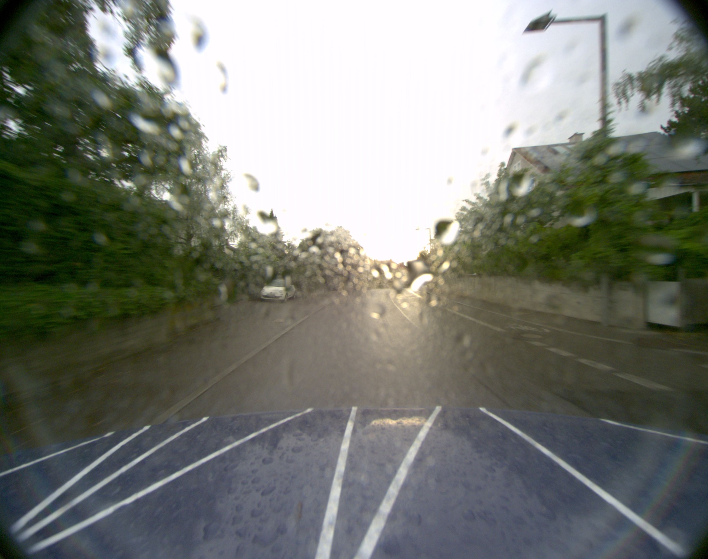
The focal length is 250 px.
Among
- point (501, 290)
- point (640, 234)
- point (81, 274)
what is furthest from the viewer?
point (501, 290)

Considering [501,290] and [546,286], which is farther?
[501,290]

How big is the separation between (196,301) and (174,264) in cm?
132

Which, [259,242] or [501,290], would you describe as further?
[259,242]

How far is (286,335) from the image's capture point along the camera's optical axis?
733cm

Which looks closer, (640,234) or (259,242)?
(640,234)

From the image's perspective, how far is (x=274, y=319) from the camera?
10.2m

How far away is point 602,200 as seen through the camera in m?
6.07

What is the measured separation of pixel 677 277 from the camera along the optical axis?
664cm

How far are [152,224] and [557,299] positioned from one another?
41.0 feet

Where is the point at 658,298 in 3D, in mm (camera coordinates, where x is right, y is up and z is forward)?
(7109, -374, 5827)

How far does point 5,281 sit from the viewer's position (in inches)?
152

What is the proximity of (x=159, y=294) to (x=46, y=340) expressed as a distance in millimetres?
2429

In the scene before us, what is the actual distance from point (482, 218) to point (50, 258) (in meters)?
14.1

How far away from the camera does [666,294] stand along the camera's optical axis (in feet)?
18.6

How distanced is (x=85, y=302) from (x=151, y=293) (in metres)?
1.53

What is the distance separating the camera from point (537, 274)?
9744 millimetres

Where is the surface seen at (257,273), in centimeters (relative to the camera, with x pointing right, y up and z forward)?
(-713, 66, 1815)

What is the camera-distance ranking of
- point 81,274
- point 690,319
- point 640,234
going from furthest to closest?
point 640,234 > point 690,319 > point 81,274

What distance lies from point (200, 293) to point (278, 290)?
306 inches

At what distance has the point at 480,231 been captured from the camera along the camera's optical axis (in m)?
12.7

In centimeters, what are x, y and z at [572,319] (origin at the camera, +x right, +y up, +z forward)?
(702, -121, 803)

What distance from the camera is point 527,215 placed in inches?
432
